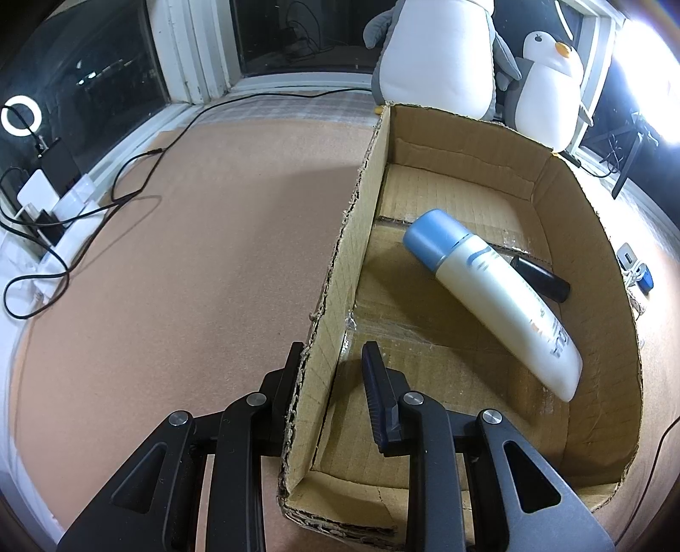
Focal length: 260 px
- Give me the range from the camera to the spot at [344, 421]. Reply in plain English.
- 113mm, roughly.
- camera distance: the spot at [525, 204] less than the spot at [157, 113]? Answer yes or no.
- Yes.
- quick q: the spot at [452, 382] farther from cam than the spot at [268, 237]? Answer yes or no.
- No.
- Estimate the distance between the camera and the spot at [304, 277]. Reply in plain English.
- Approximately 162mm.
